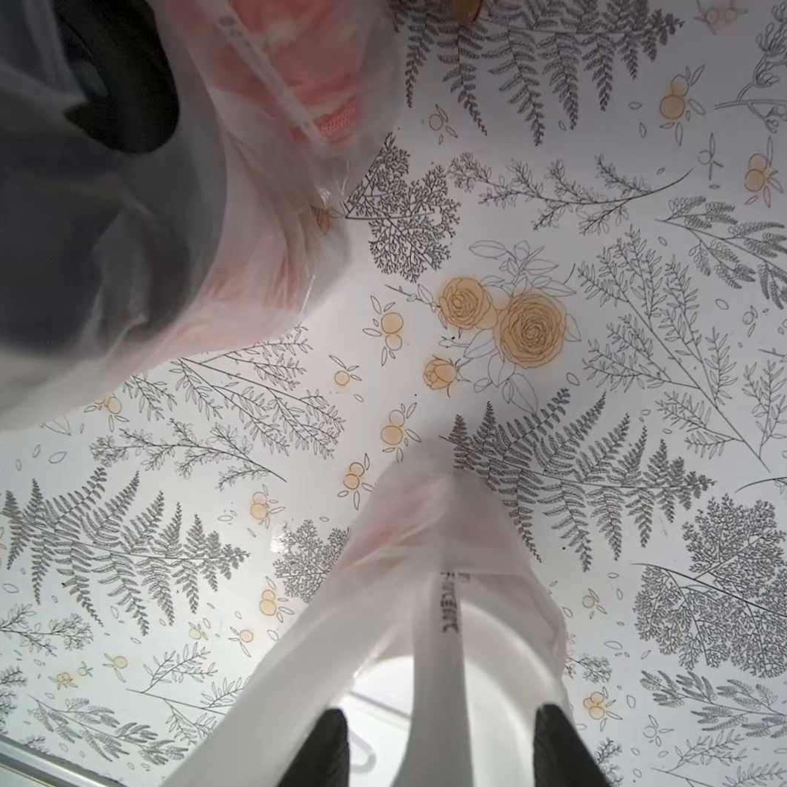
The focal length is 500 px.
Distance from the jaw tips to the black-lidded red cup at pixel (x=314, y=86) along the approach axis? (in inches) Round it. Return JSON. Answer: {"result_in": 7}
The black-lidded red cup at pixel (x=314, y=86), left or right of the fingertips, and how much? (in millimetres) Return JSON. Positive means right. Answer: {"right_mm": -50}
